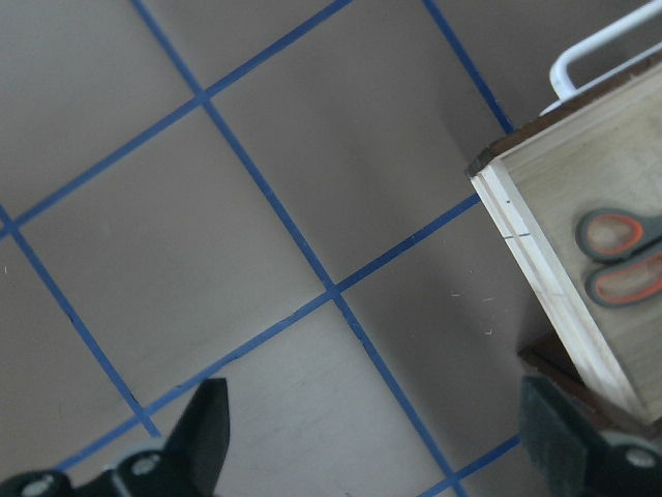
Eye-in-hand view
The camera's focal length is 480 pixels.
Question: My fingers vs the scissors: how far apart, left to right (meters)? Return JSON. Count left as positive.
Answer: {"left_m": -0.212}

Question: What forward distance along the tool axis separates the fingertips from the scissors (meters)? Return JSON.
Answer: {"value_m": 0.216}

